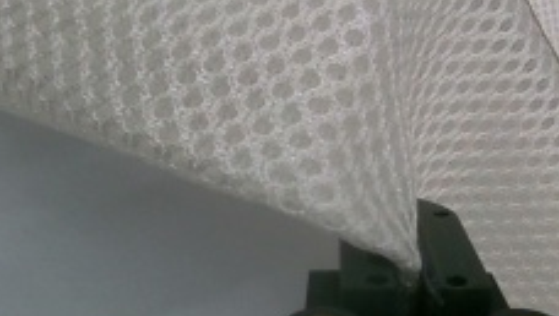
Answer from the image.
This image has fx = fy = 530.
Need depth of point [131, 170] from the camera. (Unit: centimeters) I'd estimate 14.9 centimeters.
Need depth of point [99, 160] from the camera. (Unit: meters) 0.148 meters from the camera.
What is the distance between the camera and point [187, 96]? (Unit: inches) The depth is 3.4 inches.
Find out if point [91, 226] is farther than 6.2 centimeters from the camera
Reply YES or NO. YES.
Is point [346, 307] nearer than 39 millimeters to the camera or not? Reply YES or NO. NO.
